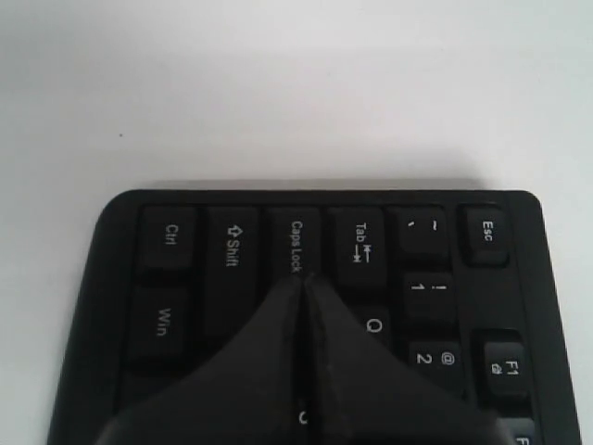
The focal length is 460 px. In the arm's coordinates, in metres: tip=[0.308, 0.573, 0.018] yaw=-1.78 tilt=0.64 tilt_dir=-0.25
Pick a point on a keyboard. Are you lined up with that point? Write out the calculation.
Keyboard: pixel (441, 273)
Spot straight below the gripper: (296, 333)
Gap right in the picture ≈ 0.042 m
Gap up in the picture ≈ 0.018 m
Picture right, in the arm's axes = (cos(yaw), sin(yaw)) = (cos(-1.78), sin(-1.78)) = (-0.208, -0.978)
Picture up, in the arm's axes = (-sin(yaw), cos(yaw)) = (0.978, -0.208)
Move = gap right × picture right + gap up × picture up = 0.042 × (-0.208, -0.978) + 0.018 × (0.978, -0.208) = (0.009, -0.045) m
Target = tip + move = (0.308, 0.573) + (0.009, -0.045) = (0.317, 0.528) m
Distance to move = √(0.009² + (-0.045)²) = 0.046 m
Lined up (within 0.02 m)? 0.046 ≥ 0.02, so no
